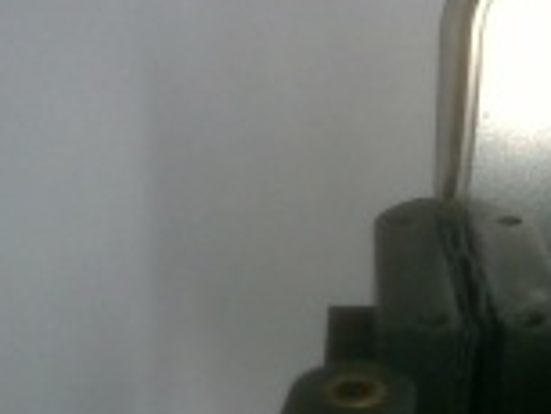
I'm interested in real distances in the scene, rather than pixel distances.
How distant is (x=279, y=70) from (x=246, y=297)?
0.064 m

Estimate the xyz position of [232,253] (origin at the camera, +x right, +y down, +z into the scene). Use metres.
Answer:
(-0.010, 0.011, 0.191)

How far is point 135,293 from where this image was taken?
0.606 ft

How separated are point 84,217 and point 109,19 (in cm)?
5.5

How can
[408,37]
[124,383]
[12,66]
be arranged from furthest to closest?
[408,37] > [12,66] > [124,383]

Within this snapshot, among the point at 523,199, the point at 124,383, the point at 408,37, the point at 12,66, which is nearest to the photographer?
the point at 523,199

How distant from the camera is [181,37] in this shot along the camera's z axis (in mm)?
212

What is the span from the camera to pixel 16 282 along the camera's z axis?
18.2 centimetres

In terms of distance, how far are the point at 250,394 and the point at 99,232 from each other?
5.2 cm

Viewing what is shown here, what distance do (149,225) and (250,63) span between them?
2.08 inches

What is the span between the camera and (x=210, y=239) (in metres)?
0.192

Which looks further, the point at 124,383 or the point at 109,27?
the point at 109,27

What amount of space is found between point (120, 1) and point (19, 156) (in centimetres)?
5.1

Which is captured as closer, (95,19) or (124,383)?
(124,383)

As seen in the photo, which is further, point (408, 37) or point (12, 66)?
point (408, 37)

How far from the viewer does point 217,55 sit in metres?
0.211

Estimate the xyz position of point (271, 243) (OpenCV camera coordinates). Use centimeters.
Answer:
(0.0, 0.9, 19.4)

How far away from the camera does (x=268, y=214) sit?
0.196m

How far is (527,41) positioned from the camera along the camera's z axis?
0.083 metres

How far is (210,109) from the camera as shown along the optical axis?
205mm

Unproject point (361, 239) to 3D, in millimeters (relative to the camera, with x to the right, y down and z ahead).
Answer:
(22, 8, 197)

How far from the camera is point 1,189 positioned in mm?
189
